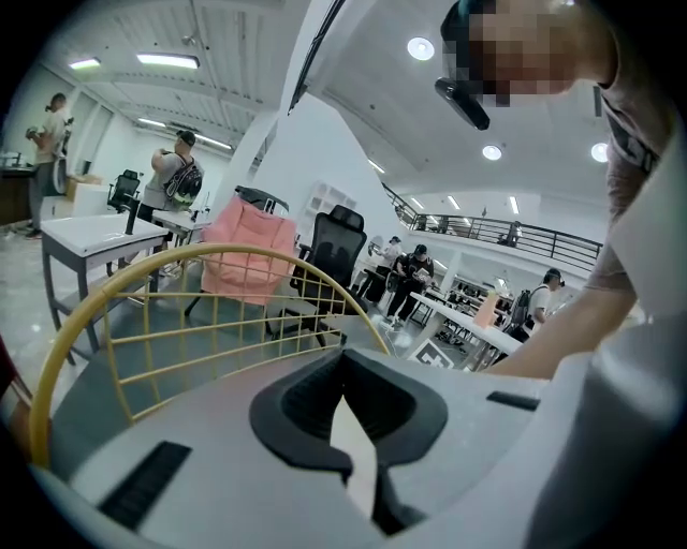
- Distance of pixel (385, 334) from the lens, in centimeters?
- 219.0 cm.
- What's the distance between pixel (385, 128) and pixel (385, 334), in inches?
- 290.6 in.
